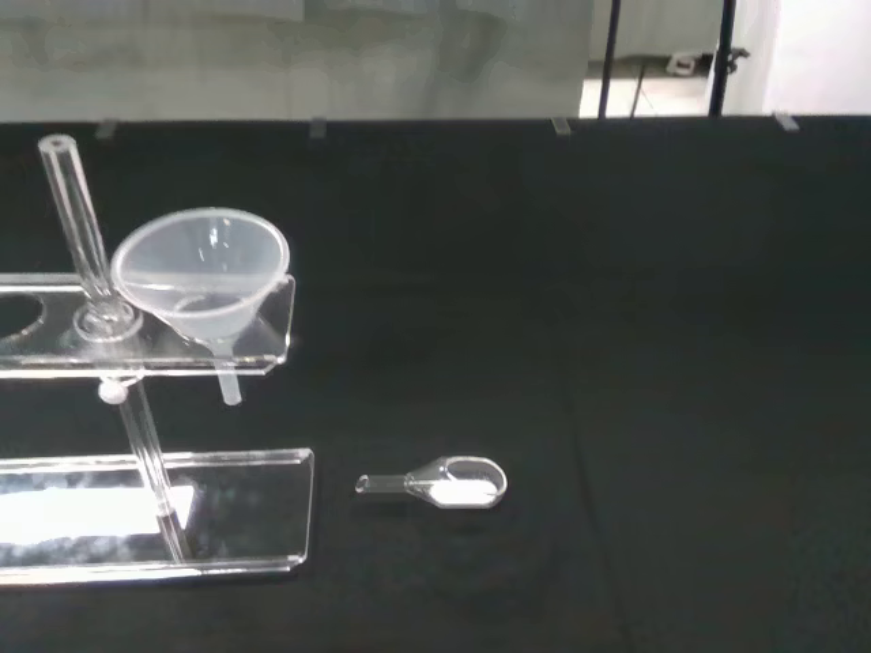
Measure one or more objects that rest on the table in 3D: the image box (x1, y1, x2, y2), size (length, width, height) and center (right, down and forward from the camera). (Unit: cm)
1. clear plastic scoop: [355, 456, 508, 509]; [10.5, 3.1, 2.0]; [-0.3, 11.2, 58.8] cm

